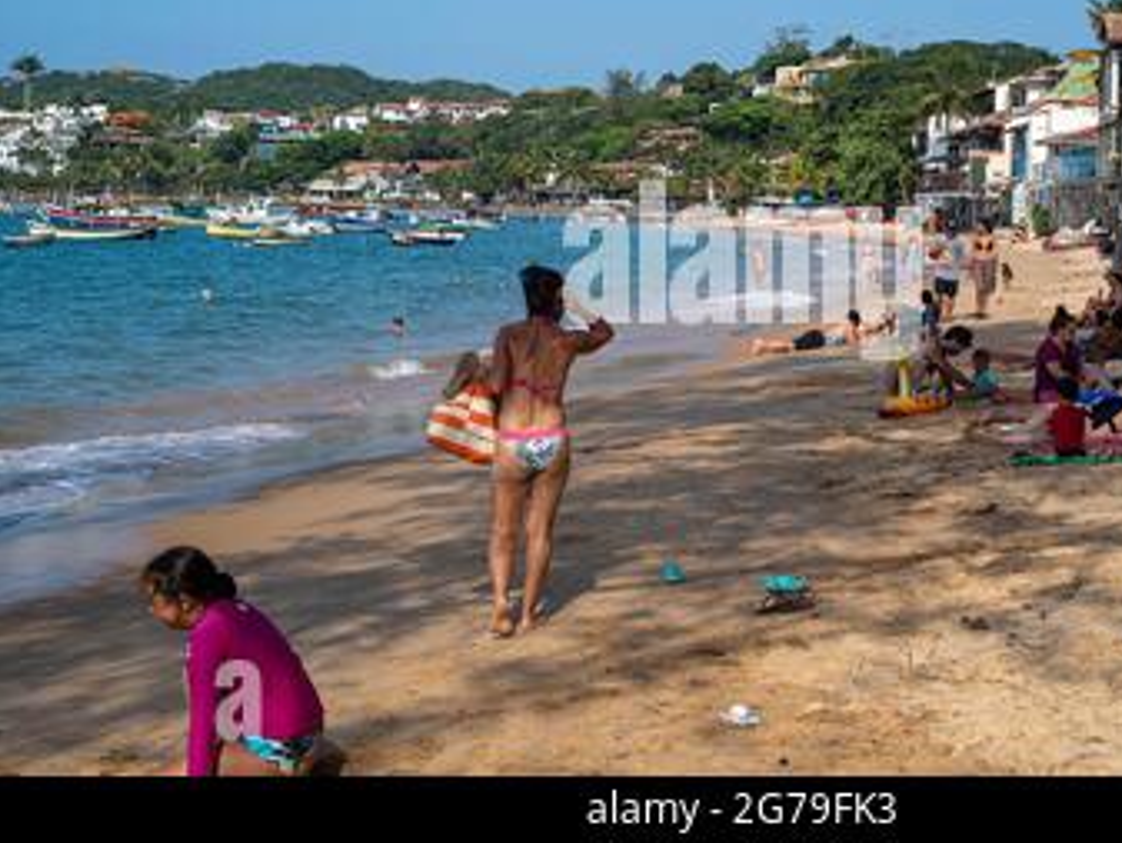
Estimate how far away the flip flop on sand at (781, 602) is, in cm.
737.1
